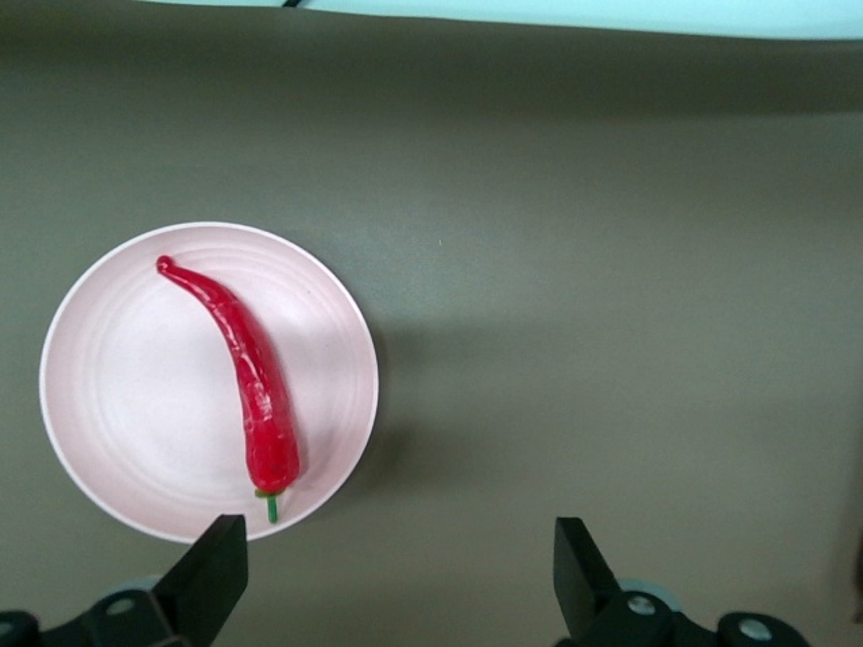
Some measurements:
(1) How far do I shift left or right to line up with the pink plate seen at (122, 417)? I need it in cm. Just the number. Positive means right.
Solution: -18.7
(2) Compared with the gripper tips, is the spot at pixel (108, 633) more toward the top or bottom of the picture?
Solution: bottom
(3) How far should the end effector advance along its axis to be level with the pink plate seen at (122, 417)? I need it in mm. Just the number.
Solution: 161
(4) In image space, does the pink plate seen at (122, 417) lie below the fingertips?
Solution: no
